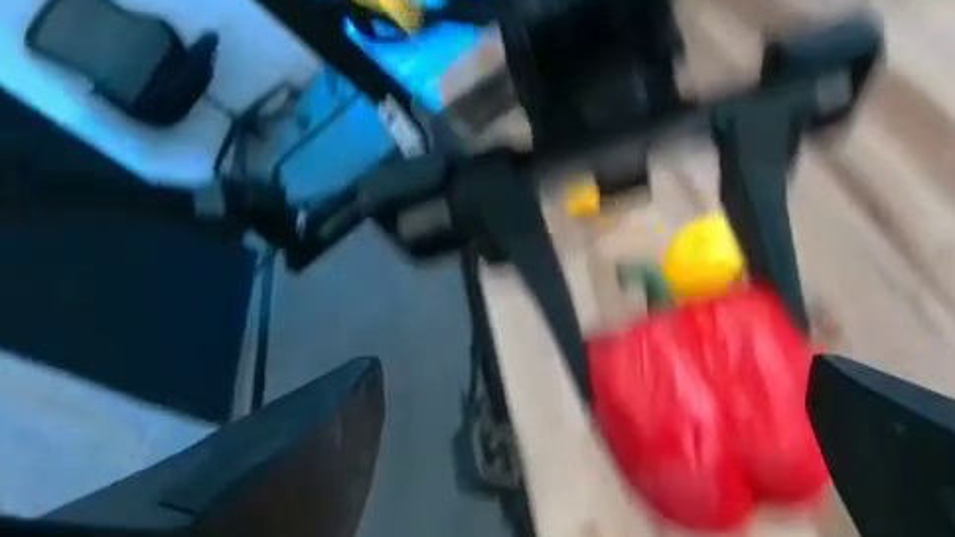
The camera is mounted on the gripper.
Prompt: Is the target, the pepper at 707,401, left or right of where the fingers are?
Response: right

Prompt: Estimate how much forward motion is left before the fingertips come level with the pepper at 707,401. Round it.
Response: roughly 2 inches

